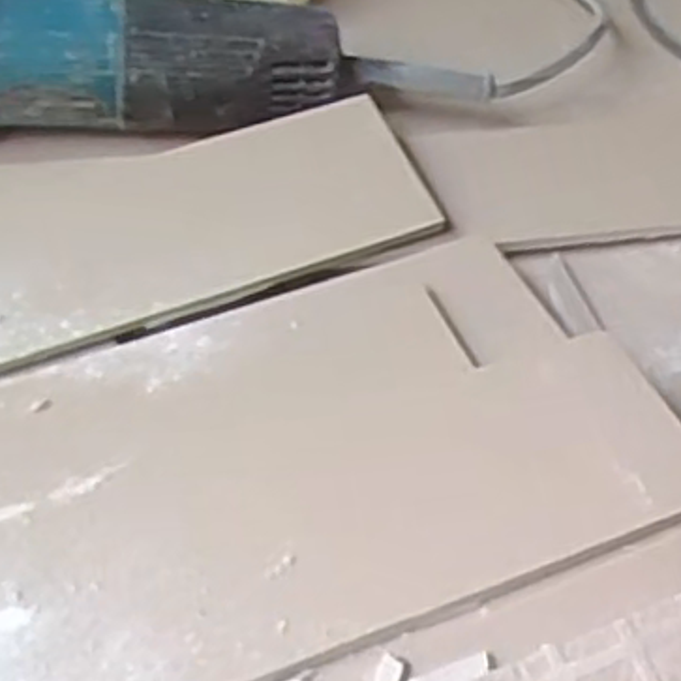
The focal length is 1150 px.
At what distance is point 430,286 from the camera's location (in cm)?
46.1

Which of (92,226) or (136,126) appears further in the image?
(136,126)

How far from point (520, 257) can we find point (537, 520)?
159 mm

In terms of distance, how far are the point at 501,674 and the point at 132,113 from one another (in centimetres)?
29.5

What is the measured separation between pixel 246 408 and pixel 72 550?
0.080m

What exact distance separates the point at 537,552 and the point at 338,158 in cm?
20.3

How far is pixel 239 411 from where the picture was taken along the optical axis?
0.402m

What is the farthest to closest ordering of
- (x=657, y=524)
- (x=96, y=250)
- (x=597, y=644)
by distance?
(x=96, y=250) > (x=657, y=524) > (x=597, y=644)

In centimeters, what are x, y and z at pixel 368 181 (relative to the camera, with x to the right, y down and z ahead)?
(1.2, -6.9, 49.6)

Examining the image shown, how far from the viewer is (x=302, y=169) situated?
0.494 meters

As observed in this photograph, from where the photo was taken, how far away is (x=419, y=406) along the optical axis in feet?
1.342

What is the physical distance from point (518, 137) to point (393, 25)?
4.91 inches

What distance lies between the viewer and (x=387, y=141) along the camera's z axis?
51.0 centimetres

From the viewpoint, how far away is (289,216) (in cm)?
48.0

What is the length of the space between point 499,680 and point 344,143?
0.825 feet

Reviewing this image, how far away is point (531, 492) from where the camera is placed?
38.9 cm

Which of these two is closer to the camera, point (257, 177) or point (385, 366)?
point (385, 366)

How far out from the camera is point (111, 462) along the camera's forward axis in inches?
15.16

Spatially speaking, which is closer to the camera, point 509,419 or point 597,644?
point 597,644

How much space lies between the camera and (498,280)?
47.5 centimetres

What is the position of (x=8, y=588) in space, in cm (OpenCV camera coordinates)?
(-10.0, 7.5, 34.6)

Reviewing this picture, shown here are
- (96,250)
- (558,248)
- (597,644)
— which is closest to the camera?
(597,644)

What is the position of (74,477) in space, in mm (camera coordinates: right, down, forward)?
(-89, 45, 381)
